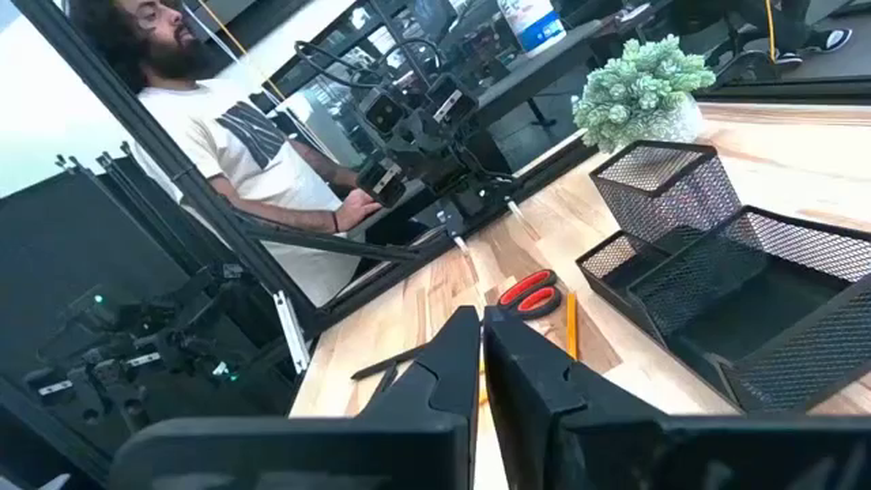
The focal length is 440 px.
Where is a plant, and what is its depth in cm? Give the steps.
Pixel: (636, 90)
Opposite edges: (609, 61), (666, 125)
Size in the image = √((666 − 609)² + (125 − 61)²) = 86 px
Actual size ≈ 10.7 cm
Depth = focal length × actual size ÷ size in the image = 440 × 10.7 ÷ 86 = 54.7 cm
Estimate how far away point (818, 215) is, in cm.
31.4
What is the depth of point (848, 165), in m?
0.339
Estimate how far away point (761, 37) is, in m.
2.582
